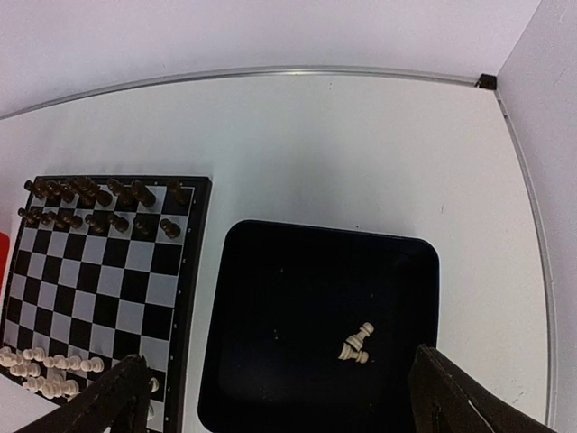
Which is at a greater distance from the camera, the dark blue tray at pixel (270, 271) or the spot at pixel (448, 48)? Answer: The spot at pixel (448, 48).
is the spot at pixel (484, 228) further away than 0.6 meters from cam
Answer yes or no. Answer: No.
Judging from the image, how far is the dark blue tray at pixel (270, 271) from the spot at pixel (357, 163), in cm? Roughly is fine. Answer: 15 centimeters.
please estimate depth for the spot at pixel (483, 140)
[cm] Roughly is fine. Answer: 34 centimeters.
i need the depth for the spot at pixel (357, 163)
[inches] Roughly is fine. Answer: 13 inches.
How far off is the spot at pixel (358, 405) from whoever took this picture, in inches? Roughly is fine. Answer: 10 inches.
